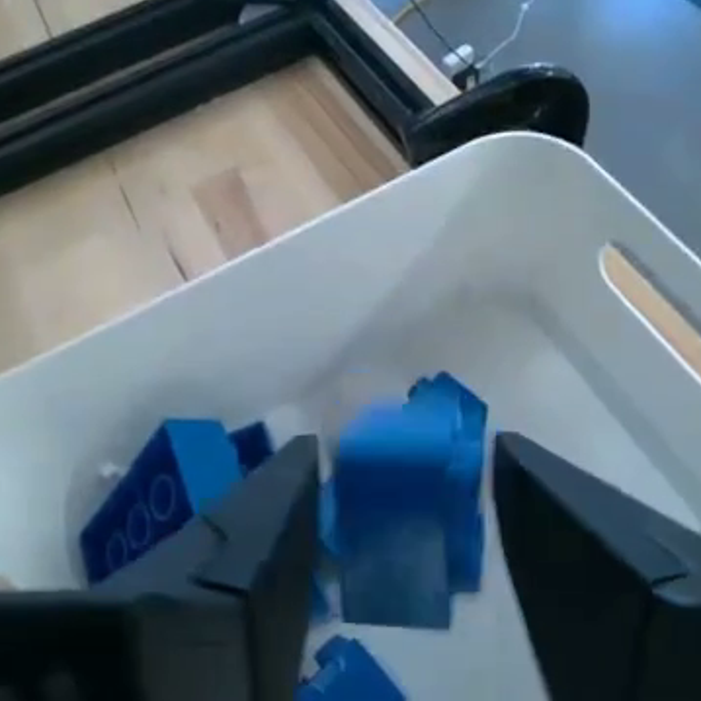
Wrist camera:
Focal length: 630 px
> For the TCP to reach the blue block at (186, 465), what translation is needed in the TCP frame? A rough figure will do.
Left 6 cm / down 3 cm / forward 6 cm.
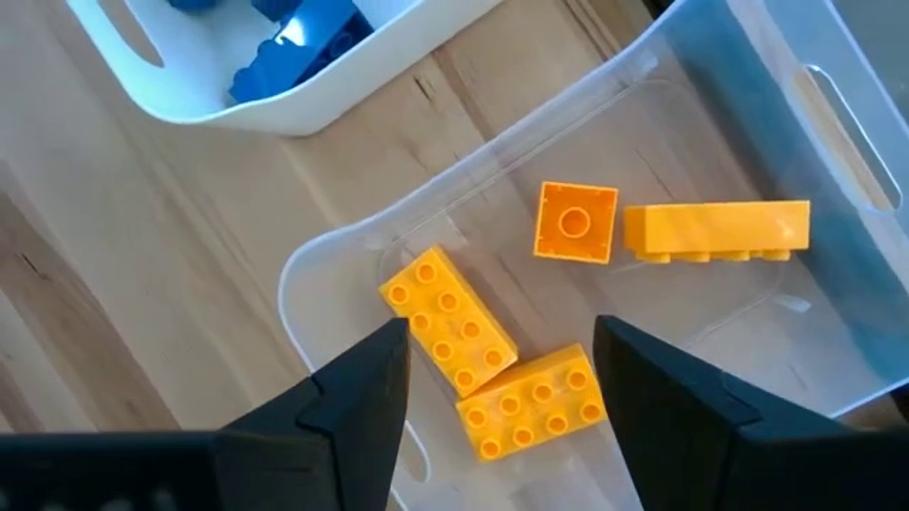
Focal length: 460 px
> For the TCP to reach the blue block at (327, 26), what translation is needed in the TCP frame? A rough figure will do.
Left 7 cm / up 8 cm / forward 12 cm.
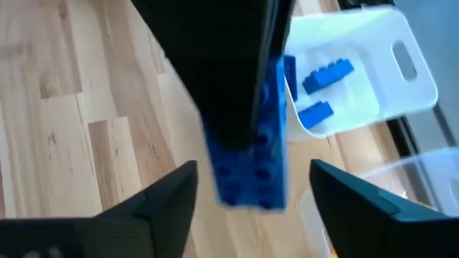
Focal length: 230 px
> For the TCP to reach the blue block at (332, 72), what translation is needed in the TCP frame? A rough figure will do.
Right 13 cm / up 2 cm / forward 24 cm.
